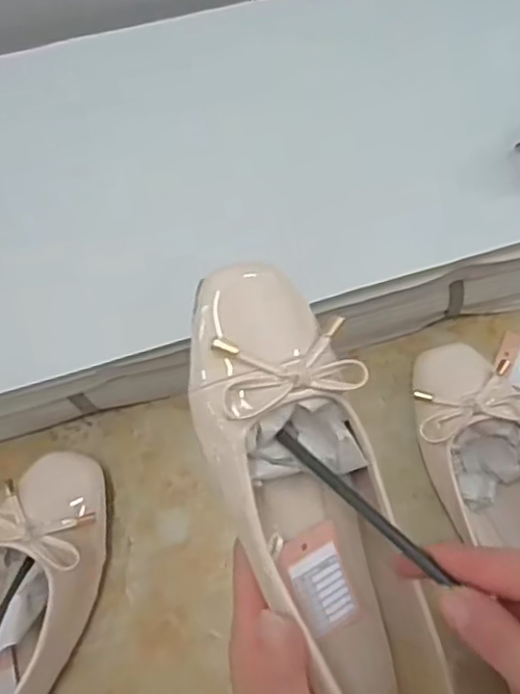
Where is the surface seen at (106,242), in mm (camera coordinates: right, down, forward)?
(-108, -75, 494)

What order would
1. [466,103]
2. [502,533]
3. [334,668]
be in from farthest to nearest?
[466,103]
[502,533]
[334,668]

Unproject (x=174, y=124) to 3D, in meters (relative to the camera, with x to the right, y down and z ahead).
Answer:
(-0.062, -0.164, 0.500)

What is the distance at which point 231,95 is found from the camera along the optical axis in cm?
50.7

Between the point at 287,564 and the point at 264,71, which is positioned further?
the point at 264,71

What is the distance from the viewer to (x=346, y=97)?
19.94 inches

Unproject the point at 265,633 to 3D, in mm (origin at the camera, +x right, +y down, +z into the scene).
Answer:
(3, 111, 275)

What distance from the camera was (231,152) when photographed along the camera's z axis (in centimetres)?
51.2

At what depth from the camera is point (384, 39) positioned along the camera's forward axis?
1.615 feet

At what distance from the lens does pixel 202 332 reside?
1.029 feet

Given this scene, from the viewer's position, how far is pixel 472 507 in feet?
1.43

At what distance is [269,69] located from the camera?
1.660ft

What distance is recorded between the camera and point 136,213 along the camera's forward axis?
498mm

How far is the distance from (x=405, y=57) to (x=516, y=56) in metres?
0.08

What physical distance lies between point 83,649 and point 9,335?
0.20 meters

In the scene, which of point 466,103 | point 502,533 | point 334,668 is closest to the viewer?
point 334,668

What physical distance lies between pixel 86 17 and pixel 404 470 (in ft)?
1.69

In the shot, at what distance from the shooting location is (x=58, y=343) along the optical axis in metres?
0.48

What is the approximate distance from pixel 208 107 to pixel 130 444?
253mm

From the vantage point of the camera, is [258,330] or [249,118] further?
[249,118]

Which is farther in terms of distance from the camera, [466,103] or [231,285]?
[466,103]

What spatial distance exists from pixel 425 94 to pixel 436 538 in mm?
321

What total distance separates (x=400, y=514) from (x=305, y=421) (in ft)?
0.56
